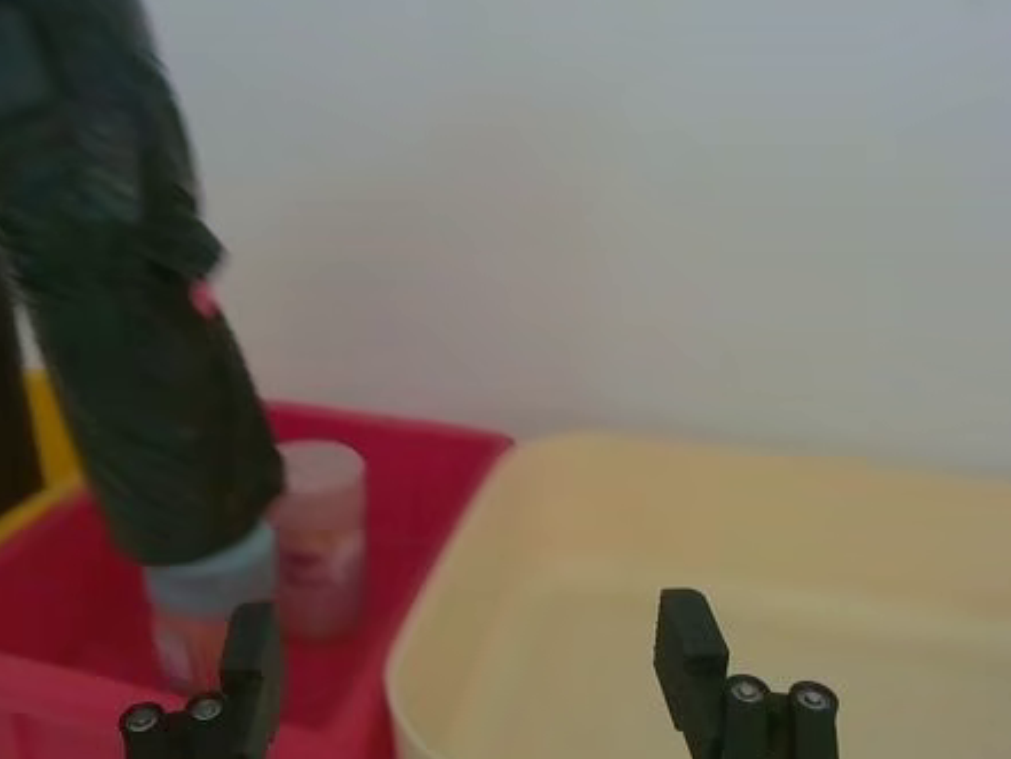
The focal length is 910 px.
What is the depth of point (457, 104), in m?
0.475
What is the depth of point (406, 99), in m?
0.482
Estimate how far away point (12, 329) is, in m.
0.463
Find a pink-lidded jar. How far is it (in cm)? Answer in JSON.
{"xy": [317, 517], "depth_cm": 39.0}
